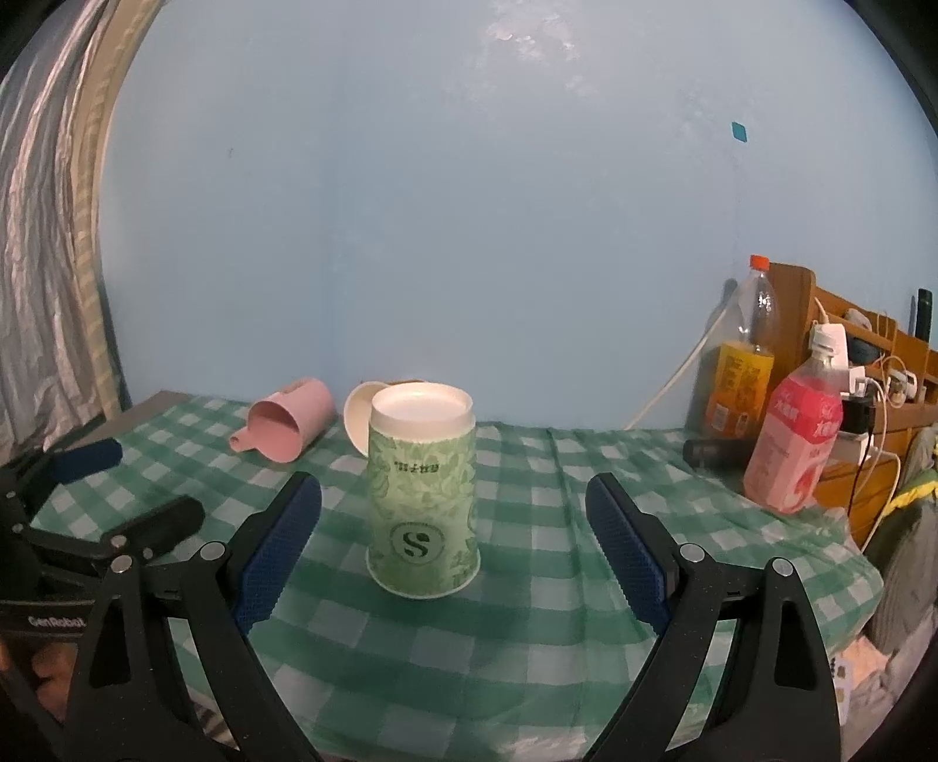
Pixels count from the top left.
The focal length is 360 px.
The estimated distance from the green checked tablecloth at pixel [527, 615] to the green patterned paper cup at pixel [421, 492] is 11.7 cm.
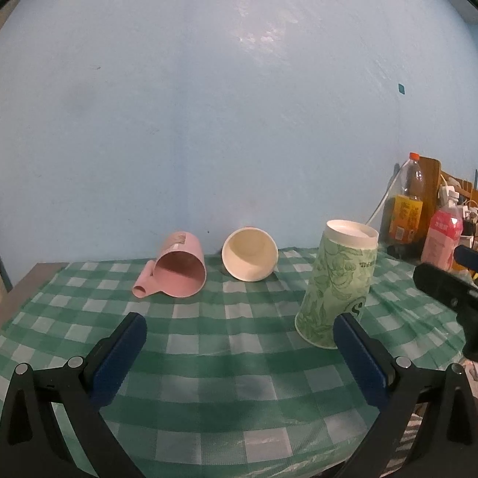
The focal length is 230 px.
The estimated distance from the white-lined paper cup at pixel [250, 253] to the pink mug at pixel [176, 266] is 13.0 cm.
